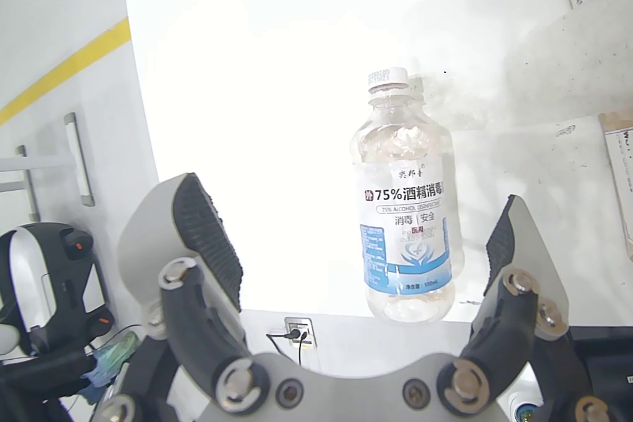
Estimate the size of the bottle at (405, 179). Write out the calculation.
True size: about 17.3 cm
Edges: (394, 67), (419, 322)
Apparent size = sqrt((419 - 394)^2 + (322 - 67)^2) = 256 px
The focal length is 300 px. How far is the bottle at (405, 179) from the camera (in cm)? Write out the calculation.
Distance from the camera = focal length * true size / apparent size = 300 * 17.3 / 256 = 20.3 cm
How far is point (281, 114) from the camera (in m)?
0.285
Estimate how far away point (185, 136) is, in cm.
33.6
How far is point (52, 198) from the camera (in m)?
1.560
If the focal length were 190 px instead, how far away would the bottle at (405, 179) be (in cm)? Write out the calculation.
Distance from the camera = focal length * true size / apparent size = 190 * 17.3 / 256 = 12.8 cm
